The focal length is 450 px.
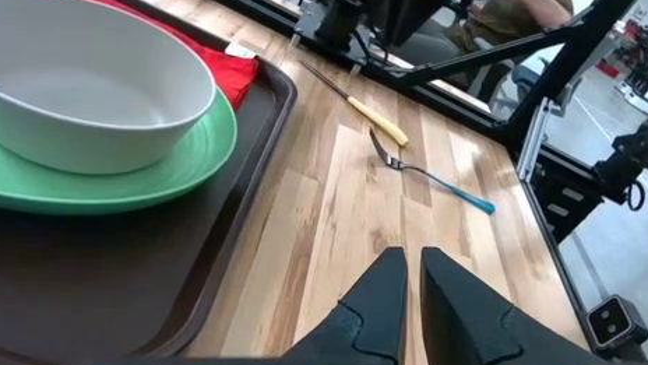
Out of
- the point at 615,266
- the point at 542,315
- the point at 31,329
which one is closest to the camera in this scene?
the point at 31,329

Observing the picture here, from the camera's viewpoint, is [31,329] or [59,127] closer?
[31,329]

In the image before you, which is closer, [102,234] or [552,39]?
[102,234]

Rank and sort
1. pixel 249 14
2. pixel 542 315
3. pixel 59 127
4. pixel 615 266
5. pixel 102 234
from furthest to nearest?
1. pixel 615 266
2. pixel 249 14
3. pixel 542 315
4. pixel 102 234
5. pixel 59 127

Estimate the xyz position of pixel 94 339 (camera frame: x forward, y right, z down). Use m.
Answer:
(0.264, -0.127, 0.087)

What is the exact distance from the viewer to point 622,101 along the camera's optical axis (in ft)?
16.042

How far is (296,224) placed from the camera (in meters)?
0.411

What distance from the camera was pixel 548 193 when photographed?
2.729 feet

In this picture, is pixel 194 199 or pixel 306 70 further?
pixel 306 70

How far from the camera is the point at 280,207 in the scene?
419 millimetres

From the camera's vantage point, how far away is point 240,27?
70.8cm

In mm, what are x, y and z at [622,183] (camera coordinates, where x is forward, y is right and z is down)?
(808, 574, 2)

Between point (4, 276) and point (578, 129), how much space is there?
13.166 feet

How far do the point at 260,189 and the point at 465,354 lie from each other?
1.225ft

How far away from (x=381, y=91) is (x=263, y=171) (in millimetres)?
396

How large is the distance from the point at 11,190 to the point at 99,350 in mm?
123

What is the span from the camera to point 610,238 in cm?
289.4

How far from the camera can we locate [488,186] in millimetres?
642

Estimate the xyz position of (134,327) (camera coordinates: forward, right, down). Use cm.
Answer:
(27.7, -11.0, 8.6)

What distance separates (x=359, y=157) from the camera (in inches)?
21.69

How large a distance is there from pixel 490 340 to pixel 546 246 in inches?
23.10

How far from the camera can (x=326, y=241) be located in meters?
0.410

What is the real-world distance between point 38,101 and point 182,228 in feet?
0.506
